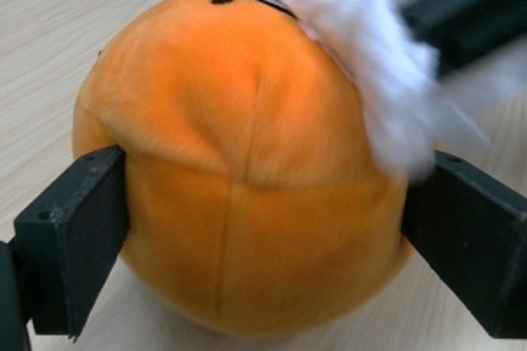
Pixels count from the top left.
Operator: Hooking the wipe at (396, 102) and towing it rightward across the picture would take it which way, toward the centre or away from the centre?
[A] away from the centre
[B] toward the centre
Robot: [A] away from the centre
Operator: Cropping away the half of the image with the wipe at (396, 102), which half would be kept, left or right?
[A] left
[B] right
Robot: [A] left
